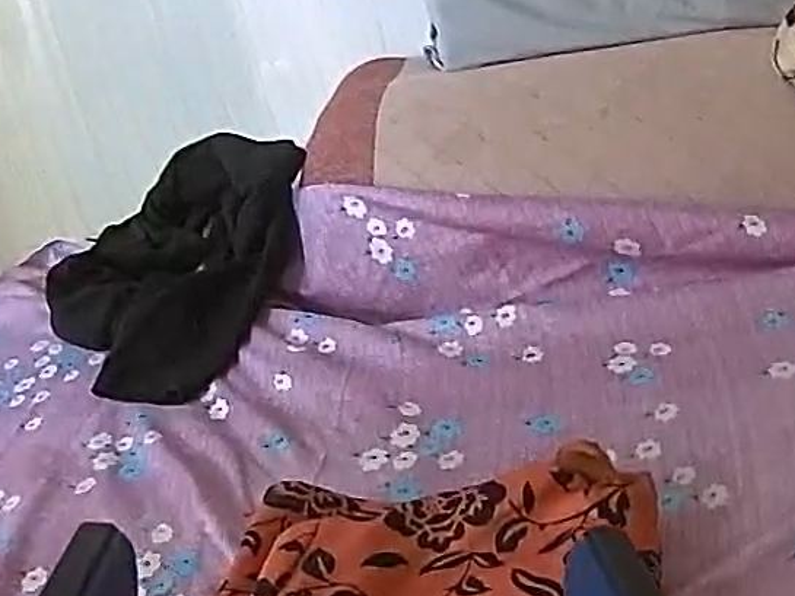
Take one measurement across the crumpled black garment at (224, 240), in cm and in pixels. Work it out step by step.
Real size ≈ 29.4 cm
Endpoints: (102, 354), (303, 168)
Size in pixels = √((303 − 102)² + (354 − 168)²) = 274 px
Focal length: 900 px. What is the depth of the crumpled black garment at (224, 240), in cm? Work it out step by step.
Distance from the camera = focal length × real size ÷ size in pixels = 900 × 29.4 ÷ 274 = 96.6 cm
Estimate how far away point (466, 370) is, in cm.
74.2
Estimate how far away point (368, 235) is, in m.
0.885
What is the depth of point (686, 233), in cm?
76.2
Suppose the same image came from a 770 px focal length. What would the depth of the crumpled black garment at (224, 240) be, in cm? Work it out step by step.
Distance from the camera = focal length × real size ÷ size in pixels = 770 × 29.4 ÷ 274 = 82.6 cm
